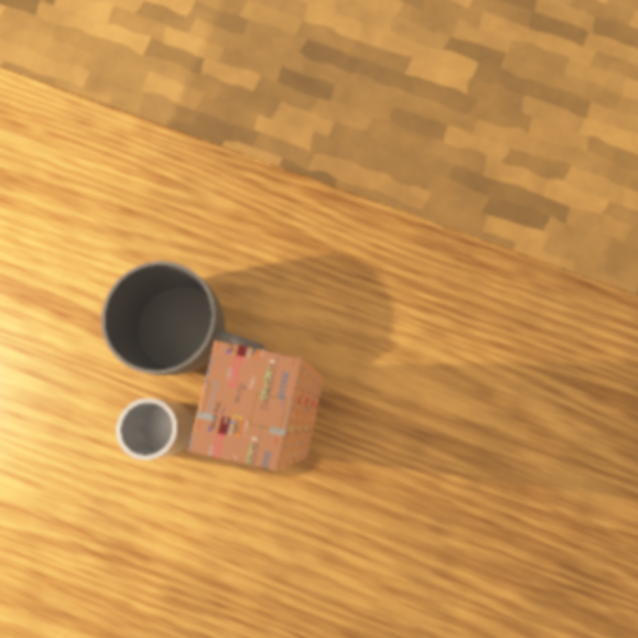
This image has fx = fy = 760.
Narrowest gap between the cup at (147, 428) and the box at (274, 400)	47 mm
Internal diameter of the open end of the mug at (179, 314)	90 mm
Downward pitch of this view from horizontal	81°
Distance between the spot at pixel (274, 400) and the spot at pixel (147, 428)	252 mm
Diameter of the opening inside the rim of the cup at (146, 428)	44 mm
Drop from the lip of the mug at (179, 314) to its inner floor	73 mm
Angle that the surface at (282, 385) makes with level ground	0°
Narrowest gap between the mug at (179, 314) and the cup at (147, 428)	20 mm
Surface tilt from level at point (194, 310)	0°
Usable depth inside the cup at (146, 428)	61 mm
